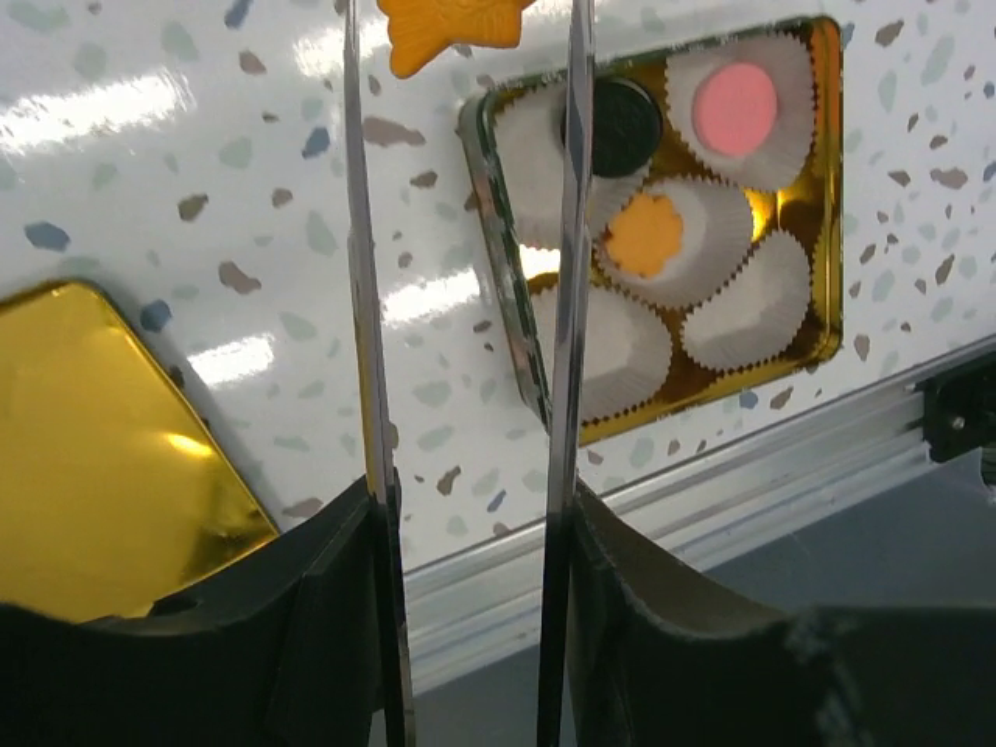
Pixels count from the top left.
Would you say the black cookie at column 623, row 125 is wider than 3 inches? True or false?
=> false
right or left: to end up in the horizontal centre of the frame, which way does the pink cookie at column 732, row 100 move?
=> left
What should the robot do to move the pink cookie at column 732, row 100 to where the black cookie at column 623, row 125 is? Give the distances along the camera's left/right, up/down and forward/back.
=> left 2.4 inches, then down 1.1 inches, then back 1.3 inches
